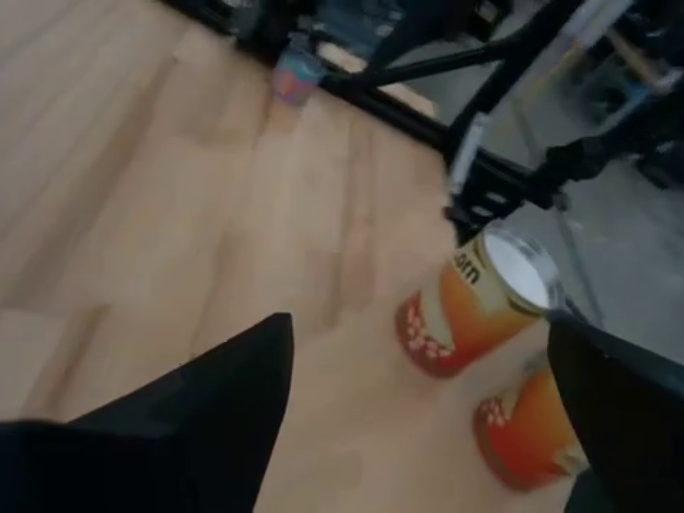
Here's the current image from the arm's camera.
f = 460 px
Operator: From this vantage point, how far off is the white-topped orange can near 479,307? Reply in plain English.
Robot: Estimated at 28.1 centimeters.
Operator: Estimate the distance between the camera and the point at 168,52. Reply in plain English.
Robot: About 65.0 centimeters.
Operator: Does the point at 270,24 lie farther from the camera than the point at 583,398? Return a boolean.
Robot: True
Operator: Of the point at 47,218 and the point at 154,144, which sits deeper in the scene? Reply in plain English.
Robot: The point at 154,144 is further away.
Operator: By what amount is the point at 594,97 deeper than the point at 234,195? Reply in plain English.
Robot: Just about 415.5 centimeters.
